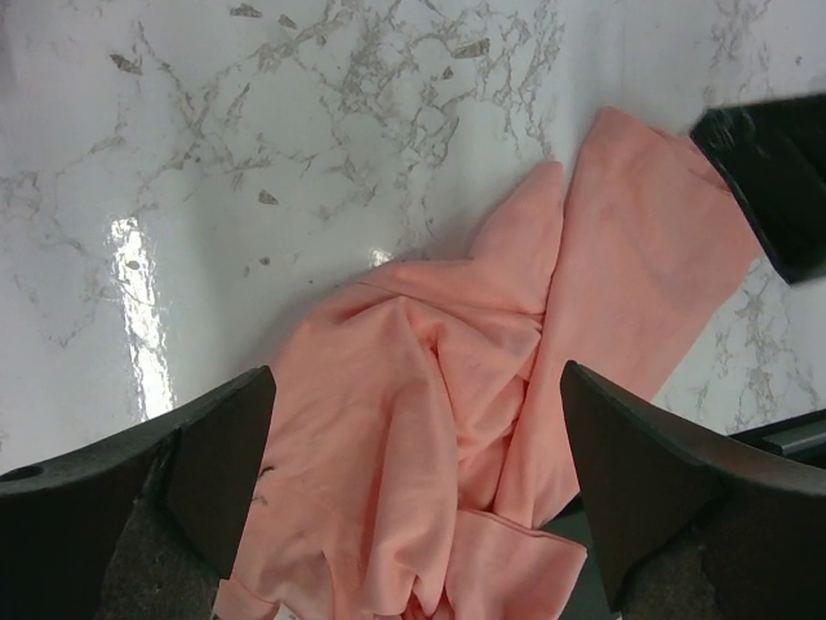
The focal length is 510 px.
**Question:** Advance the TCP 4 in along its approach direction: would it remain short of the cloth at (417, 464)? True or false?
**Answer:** false

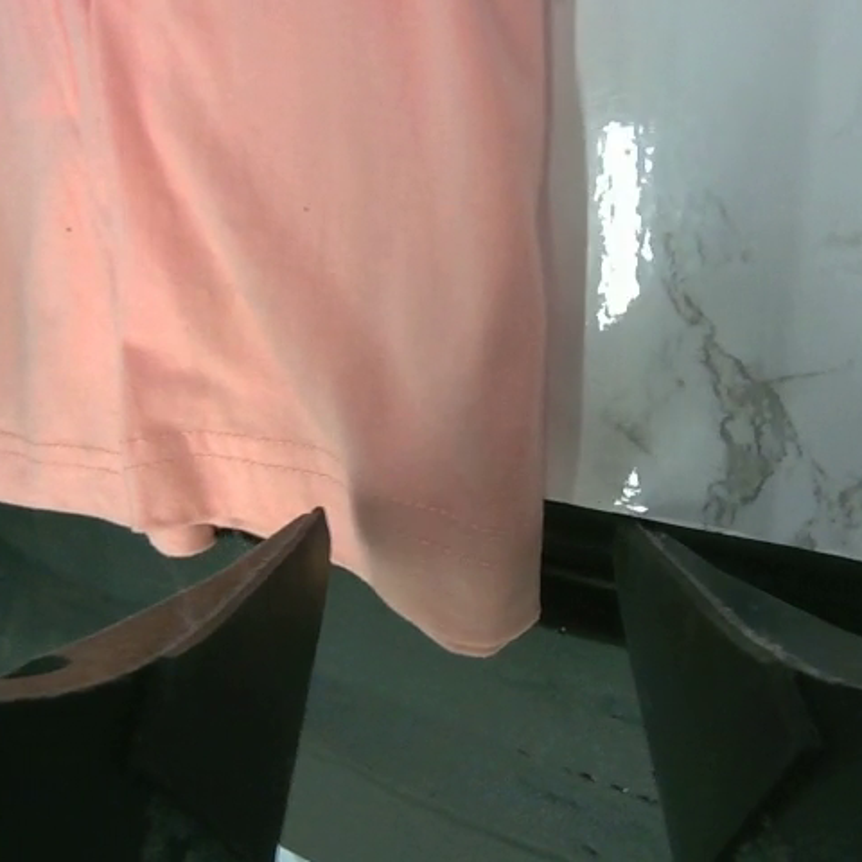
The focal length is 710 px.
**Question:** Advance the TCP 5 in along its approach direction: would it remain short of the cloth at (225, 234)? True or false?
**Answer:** false

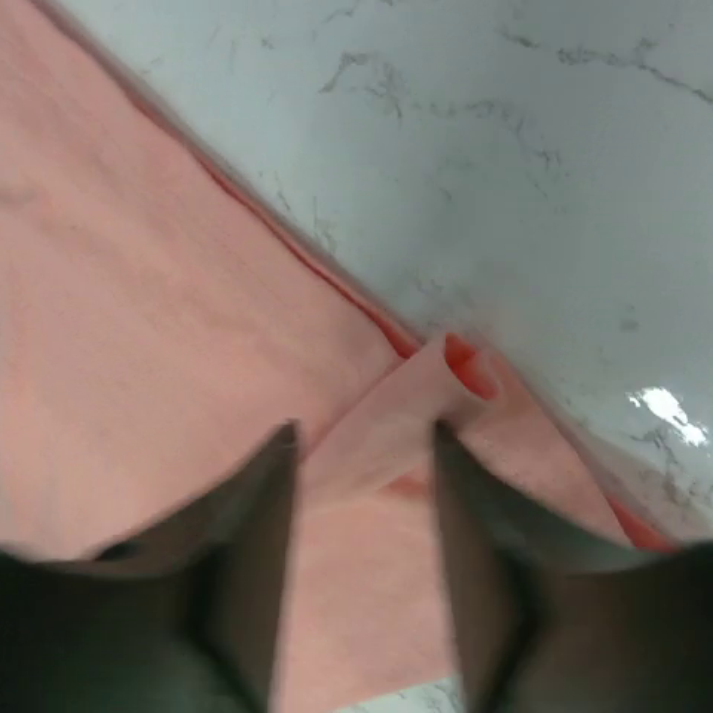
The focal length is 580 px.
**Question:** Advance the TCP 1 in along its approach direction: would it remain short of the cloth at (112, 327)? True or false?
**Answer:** true

